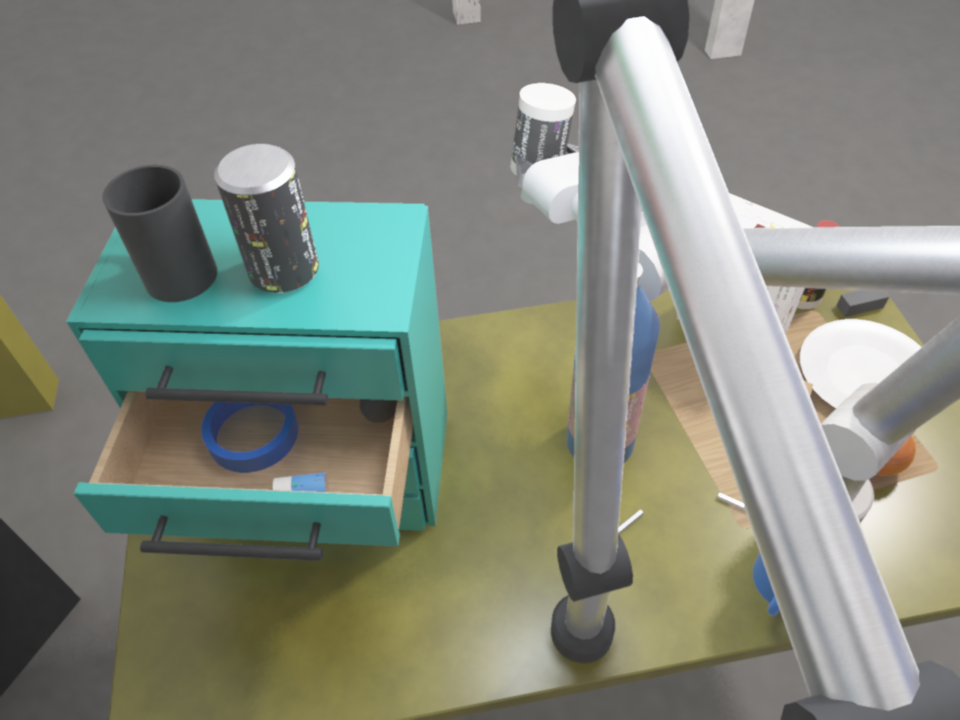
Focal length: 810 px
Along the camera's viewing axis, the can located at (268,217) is 0.67 metres out.
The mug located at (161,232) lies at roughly 0.68 metres from the camera.
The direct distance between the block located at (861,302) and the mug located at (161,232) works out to 0.95 metres.
